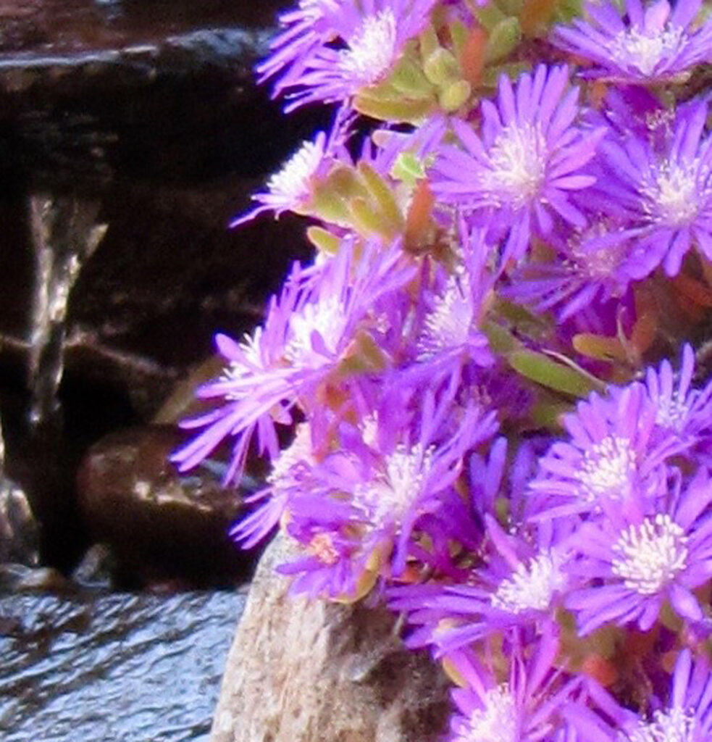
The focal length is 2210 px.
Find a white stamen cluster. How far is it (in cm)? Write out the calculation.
Position in the image: (447, 319)
Endpoints: (426, 359), (466, 275)
Apparent size = √((466 - 426)² + (359 - 275)²) = 93 px
Actual size ≈ 2.2 cm
Distance = focal length × actual size / apparent size = 2210 × 2.2 / 93 = 52.3 cm
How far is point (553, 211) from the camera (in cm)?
50.8
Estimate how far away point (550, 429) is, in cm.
52.5
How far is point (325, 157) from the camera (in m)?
0.58
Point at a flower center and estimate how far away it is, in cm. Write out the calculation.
Position in the image: (518, 164)
Endpoints: (512, 204), (524, 124)
Apparent size = √((524 - 512)² + (204 - 124)²) = 81 px
Actual size ≈ 1.9 cm
Distance = focal length × actual size / apparent size = 2210 × 1.9 / 81 = 51.8 cm
